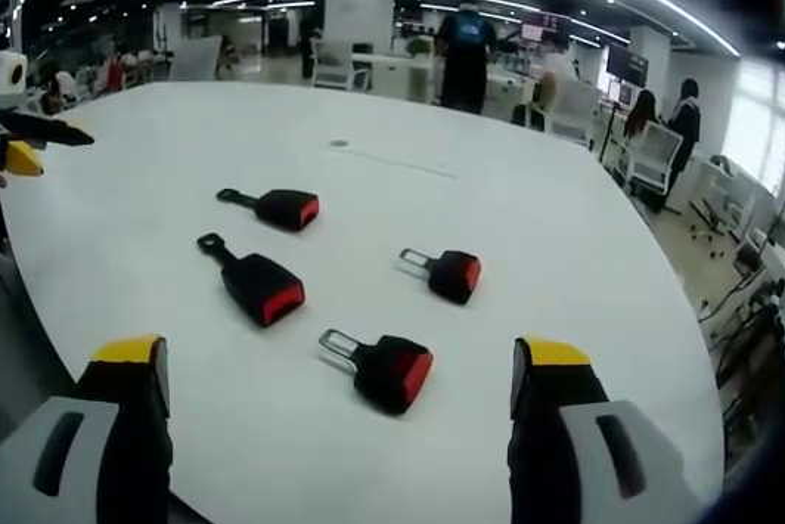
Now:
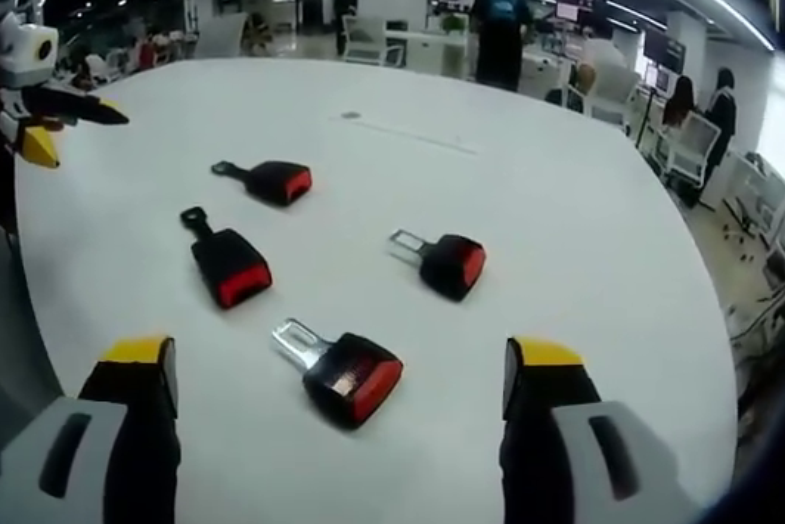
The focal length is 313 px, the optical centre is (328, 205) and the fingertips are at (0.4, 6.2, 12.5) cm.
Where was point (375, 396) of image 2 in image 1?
[417, 384]
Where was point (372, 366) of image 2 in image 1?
[412, 360]
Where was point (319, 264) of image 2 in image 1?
[341, 282]
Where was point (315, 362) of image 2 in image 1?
[360, 363]
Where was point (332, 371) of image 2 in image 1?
[378, 368]
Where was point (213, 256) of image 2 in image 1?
[244, 279]
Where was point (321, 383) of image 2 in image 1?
[370, 379]
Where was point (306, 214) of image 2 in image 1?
[317, 237]
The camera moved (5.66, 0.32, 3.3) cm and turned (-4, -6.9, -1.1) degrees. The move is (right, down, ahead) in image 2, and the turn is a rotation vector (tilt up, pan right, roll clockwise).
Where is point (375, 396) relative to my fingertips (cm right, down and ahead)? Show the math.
Match in image 1: (417, 384)
Lens distortion: too large to triangulate
Estimated depth ≈ 15.5 cm
Right of the camera ≈ 2.8 cm
Down from the camera ≈ 11.1 cm
Offset = (right, down, depth) - fingertips = (2.8, 11.1, 15.5) - (0.4, 6.2, 12.5) = (2.4, 4.9, 3.0) cm
Between the fingers? no
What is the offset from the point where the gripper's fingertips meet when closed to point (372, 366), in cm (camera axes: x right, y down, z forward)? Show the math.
Match in image 1: (412, 360)
Lens distortion: too large to triangulate
Estimated depth ≈ 16.6 cm
Right of the camera ≈ 2.6 cm
Down from the camera ≈ 9.6 cm
Offset = (right, down, depth) - fingertips = (2.6, 9.6, 16.6) - (0.4, 6.2, 12.5) = (2.2, 3.4, 4.1) cm
Between the fingers? no
